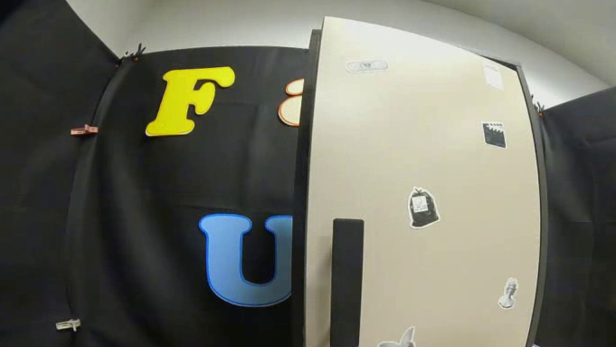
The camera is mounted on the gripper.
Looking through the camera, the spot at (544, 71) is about 110.8 centimetres away.
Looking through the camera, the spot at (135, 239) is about 84.3 centimetres away.
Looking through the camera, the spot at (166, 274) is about 83.6 centimetres away.
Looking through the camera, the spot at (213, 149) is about 98.7 centimetres away.
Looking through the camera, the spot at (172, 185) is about 92.9 centimetres away.
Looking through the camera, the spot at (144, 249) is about 84.4 centimetres away.
